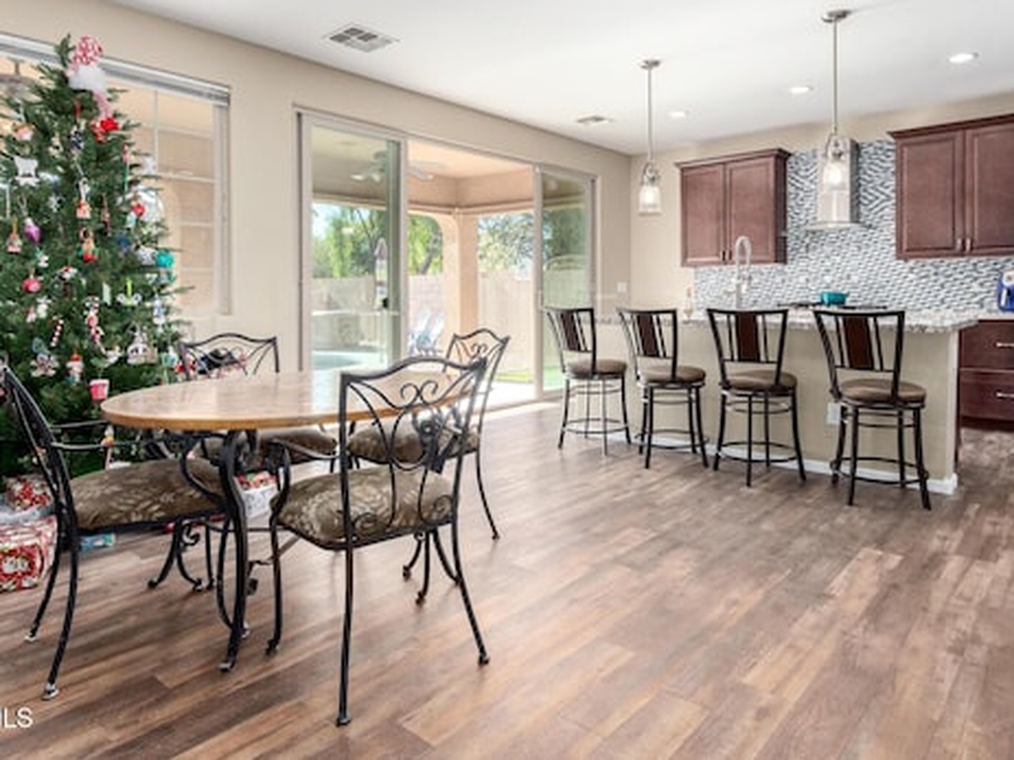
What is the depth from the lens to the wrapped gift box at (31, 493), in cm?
283.4
